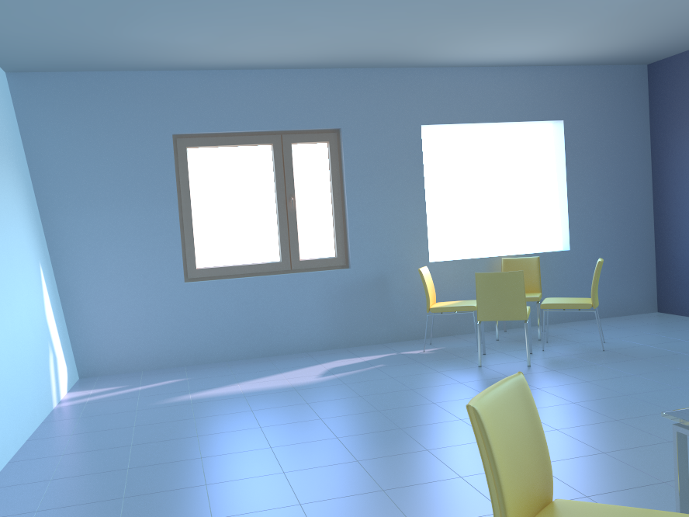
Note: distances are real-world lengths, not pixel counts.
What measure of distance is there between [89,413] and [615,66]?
226 inches

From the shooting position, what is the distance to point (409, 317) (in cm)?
638

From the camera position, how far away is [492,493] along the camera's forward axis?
1.50 metres

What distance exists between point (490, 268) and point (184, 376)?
119 inches

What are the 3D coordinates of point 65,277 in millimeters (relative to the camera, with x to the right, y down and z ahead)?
(-2280, 156, 5603)

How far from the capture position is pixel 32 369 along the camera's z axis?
422cm

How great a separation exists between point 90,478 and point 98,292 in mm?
2679

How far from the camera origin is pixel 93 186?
5637 millimetres

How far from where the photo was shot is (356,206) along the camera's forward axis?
6.22 m

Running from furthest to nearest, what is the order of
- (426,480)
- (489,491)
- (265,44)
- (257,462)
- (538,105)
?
(538,105) → (265,44) → (257,462) → (426,480) → (489,491)

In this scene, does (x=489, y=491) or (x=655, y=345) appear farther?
(x=655, y=345)

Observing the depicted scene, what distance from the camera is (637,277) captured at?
6.99 m

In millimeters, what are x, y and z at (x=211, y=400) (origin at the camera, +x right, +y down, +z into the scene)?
(-897, 954, 4619)

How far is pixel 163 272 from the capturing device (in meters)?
5.80

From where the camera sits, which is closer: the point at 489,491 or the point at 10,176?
the point at 489,491

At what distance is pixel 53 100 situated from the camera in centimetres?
554

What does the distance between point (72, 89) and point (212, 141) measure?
46.7 inches

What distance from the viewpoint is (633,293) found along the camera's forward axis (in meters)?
6.99

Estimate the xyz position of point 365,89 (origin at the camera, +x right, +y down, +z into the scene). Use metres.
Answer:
(0.18, -1.52, 6.20)

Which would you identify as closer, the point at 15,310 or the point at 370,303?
the point at 15,310

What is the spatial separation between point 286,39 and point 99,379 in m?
3.07

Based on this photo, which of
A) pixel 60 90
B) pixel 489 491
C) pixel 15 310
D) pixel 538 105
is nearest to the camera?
pixel 489 491

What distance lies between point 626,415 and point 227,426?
2.20 metres
